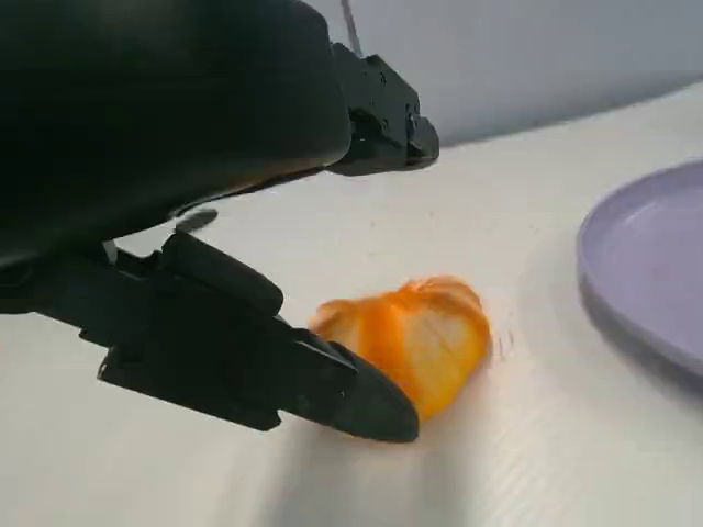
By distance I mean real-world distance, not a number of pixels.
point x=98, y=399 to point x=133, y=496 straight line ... 11 cm
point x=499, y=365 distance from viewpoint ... 25 cm
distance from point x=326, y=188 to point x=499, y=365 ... 36 cm
